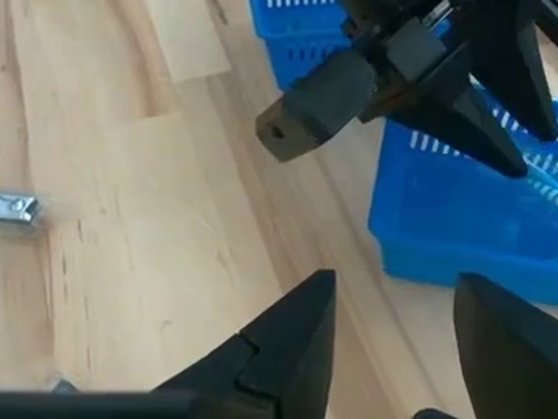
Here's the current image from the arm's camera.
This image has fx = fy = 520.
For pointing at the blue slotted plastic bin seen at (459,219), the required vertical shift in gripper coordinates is down.
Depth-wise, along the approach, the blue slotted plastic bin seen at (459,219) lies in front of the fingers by 0.188m.
